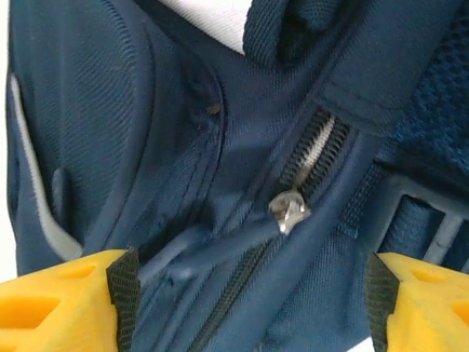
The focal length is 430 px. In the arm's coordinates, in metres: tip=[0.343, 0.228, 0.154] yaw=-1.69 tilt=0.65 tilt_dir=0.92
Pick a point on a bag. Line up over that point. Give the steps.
Bag: pixel (287, 70)
Going straight down, the gripper lands at: (320, 219)
Error right in the image ~ -0.012 m
Error up in the image ~ 0.043 m
Image right, in the arm's axes = (cos(yaw), sin(yaw)) = (cos(-1.69), sin(-1.69)) = (-0.119, -0.993)
Image up, in the arm's axes = (-sin(yaw), cos(yaw)) = (0.993, -0.119)
Move = error right * image right + error up * image up = -0.012 * (-0.119, -0.993) + 0.043 * (0.993, -0.119) = (0.044, 0.007) m
Goal = tip + move = (0.343, 0.228) + (0.044, 0.007) = (0.387, 0.235) m
Distance to move = sqrt(0.044**2 + 0.007**2) = 0.045 m
Lined up before moving (within 0.02 m)? 0.045 >= 0.02, so no
